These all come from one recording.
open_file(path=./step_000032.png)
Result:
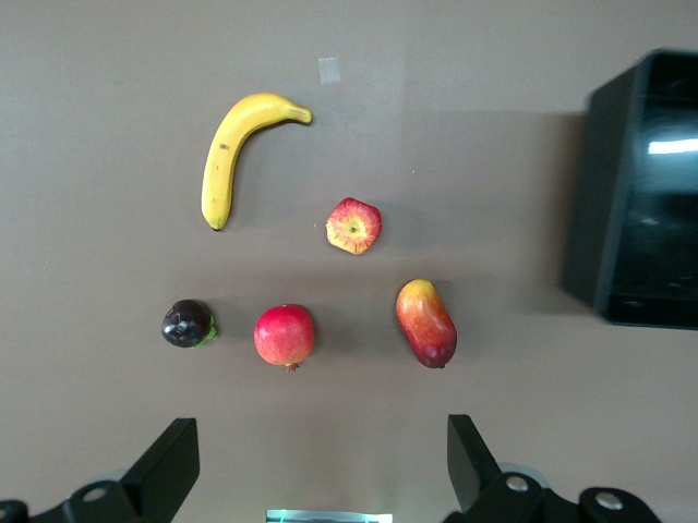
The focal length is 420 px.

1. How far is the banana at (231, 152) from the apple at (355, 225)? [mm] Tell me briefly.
Close to 173 mm.
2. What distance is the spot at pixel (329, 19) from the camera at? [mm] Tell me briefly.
Estimated at 500 mm.
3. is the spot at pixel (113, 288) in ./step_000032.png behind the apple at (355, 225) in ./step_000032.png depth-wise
yes
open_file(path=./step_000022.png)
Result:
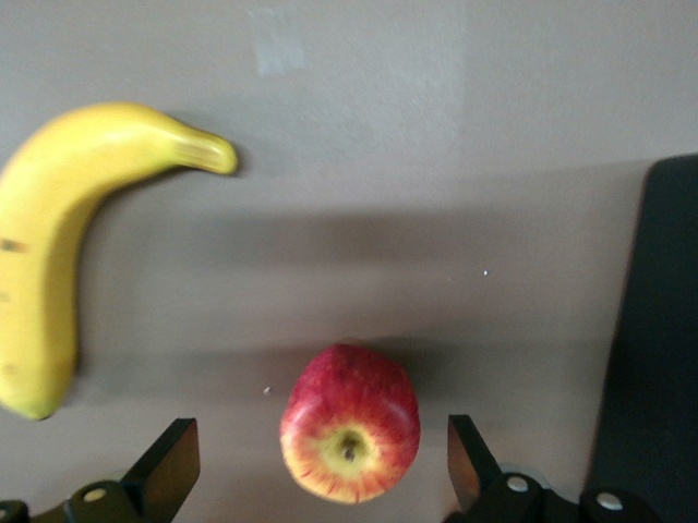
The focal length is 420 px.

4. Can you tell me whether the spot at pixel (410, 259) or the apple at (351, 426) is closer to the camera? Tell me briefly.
It looks like the apple at (351, 426) is nearer.
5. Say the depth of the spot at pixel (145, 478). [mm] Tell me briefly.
I'd say 114 mm.
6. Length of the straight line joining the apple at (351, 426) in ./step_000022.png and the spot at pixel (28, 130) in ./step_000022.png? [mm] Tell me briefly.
Close to 223 mm.
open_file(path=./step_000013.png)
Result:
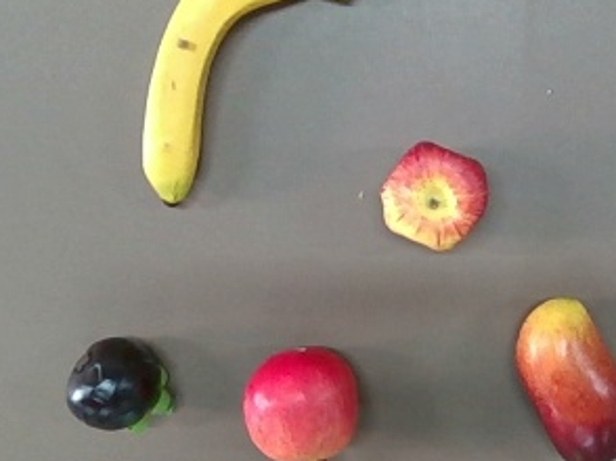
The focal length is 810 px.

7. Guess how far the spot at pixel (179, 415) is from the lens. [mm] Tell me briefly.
The spot at pixel (179, 415) sits about 608 mm away.
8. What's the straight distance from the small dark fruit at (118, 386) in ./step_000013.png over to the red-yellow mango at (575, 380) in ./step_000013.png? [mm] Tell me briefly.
Somewhere around 303 mm.
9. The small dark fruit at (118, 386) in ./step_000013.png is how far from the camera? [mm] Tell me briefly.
Looks like 564 mm.
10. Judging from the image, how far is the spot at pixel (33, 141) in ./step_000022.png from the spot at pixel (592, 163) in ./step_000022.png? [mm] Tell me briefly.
Somewhere around 269 mm.
